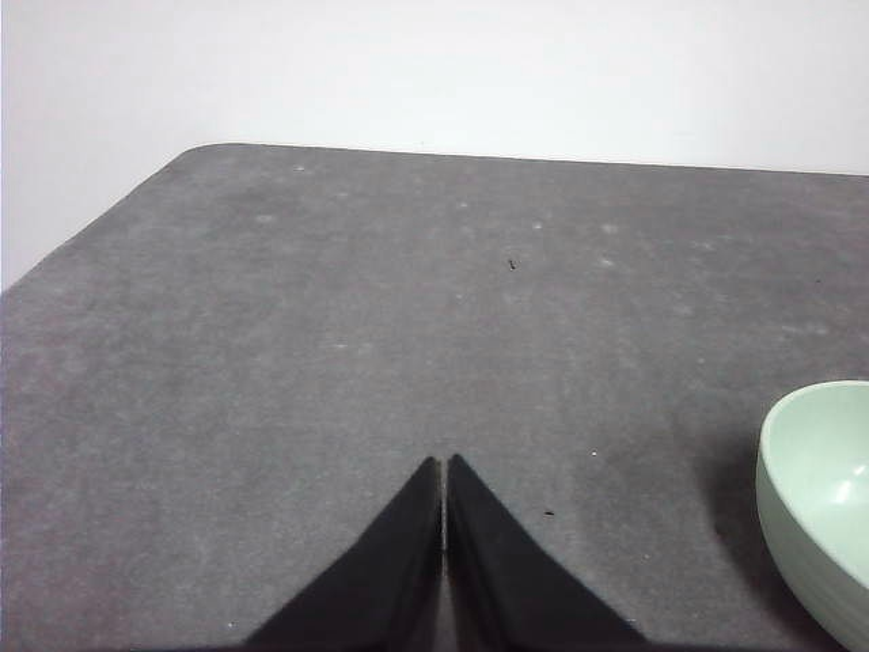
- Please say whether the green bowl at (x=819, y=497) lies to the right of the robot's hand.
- yep
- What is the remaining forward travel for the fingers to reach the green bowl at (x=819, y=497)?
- 5.0 in
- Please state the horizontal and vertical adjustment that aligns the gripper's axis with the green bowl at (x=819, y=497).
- 6.5 in to the right, 3.8 in down
